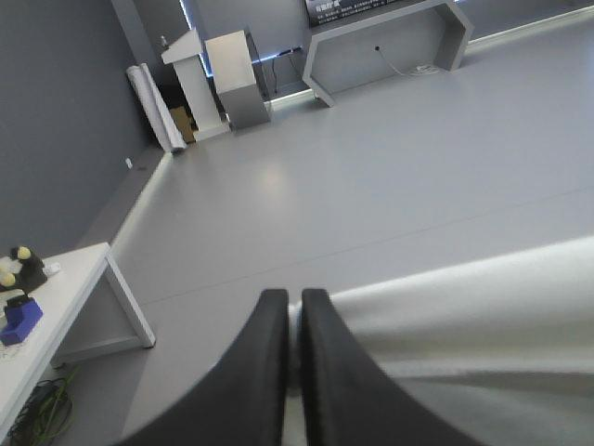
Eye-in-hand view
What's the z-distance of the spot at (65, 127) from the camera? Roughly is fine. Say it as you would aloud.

Three hundred sixty-five centimetres.

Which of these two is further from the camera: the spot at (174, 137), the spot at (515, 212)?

The spot at (174, 137).

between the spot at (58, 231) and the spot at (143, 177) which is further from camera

The spot at (143, 177).

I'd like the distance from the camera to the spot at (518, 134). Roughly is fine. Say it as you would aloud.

Three hundred twenty-eight centimetres.

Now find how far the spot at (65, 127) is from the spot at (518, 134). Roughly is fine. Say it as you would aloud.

Three hundred forty-one centimetres.

